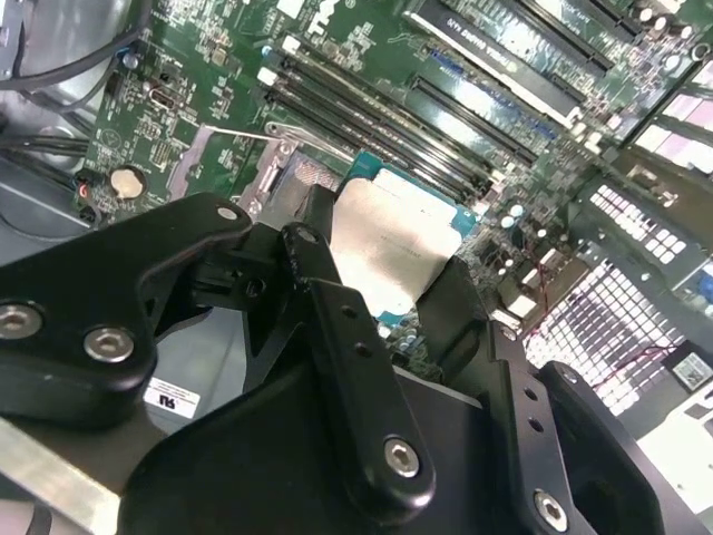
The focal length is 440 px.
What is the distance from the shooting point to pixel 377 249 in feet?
0.47

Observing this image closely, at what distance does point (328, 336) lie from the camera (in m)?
0.08

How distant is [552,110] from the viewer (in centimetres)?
19.5

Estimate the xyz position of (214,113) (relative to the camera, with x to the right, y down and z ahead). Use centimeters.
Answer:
(-8.5, -9.2, 26.7)

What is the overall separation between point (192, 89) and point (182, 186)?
0.07 metres

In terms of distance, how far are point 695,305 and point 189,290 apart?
21.8cm

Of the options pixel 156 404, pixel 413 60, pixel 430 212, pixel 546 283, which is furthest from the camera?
pixel 546 283

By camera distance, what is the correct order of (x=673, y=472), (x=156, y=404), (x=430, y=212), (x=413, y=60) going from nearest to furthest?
1. (x=430, y=212)
2. (x=156, y=404)
3. (x=413, y=60)
4. (x=673, y=472)

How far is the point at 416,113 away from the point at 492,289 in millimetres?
139

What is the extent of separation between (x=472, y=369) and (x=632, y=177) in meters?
0.19

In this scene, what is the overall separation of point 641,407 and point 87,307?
8.77 inches

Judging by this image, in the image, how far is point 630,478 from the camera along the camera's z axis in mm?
87

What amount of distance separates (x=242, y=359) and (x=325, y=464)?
22.9cm

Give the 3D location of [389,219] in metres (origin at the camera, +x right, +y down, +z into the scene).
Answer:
(0.011, -0.015, 0.139)

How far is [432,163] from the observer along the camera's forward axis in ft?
0.91

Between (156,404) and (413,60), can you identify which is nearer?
(156,404)

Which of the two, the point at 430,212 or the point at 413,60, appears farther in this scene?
the point at 413,60

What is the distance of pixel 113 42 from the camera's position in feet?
0.73

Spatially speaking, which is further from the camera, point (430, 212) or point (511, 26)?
point (511, 26)

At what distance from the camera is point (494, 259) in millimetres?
311

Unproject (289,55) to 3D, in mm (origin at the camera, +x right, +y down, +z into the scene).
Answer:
(-36, -115, 240)

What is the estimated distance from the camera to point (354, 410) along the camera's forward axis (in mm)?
65

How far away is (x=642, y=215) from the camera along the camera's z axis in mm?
231
